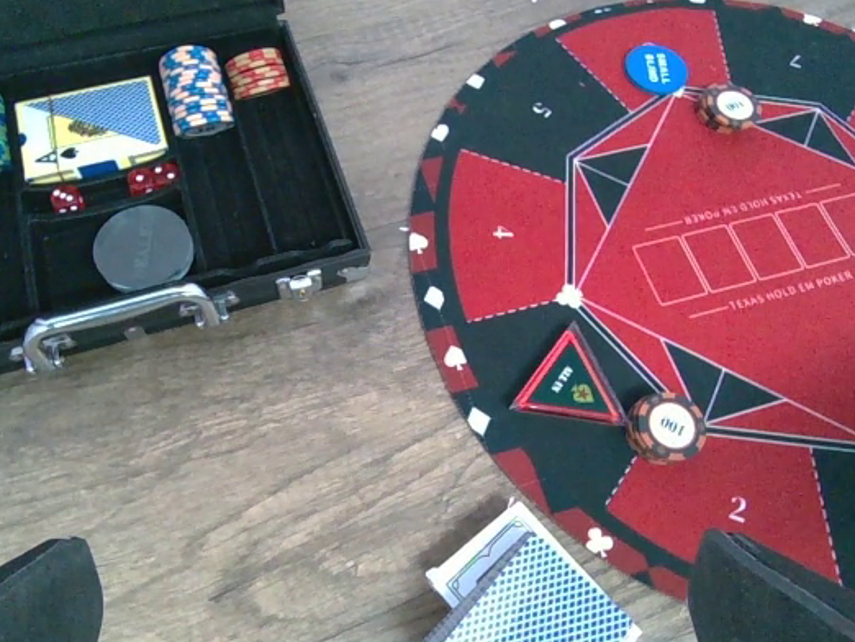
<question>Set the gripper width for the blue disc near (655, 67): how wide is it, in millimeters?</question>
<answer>49 mm</answer>
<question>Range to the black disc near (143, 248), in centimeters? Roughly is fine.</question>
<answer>40 cm</answer>
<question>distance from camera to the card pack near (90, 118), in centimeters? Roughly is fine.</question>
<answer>43 cm</answer>
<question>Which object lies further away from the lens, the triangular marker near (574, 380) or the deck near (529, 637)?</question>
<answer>the triangular marker</answer>
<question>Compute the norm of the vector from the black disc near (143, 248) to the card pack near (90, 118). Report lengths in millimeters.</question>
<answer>105 mm</answer>
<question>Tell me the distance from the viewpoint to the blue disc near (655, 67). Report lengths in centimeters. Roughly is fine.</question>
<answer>49 cm</answer>
